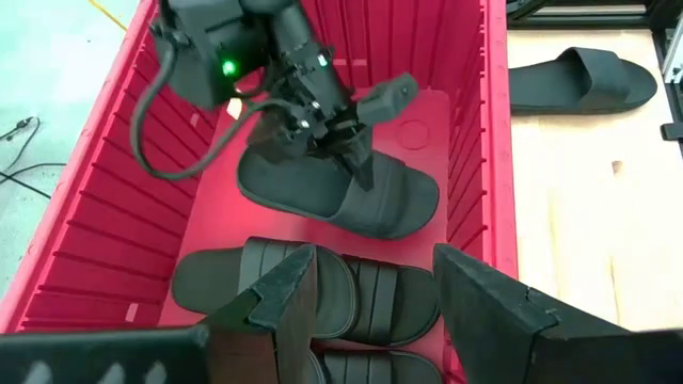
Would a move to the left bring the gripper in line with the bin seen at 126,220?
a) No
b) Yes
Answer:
b
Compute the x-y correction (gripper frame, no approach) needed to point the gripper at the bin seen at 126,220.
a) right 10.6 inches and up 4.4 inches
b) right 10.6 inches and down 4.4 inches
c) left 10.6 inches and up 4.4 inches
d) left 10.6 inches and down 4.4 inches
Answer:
d
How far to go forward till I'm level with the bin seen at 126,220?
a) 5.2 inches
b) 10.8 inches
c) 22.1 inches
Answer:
b
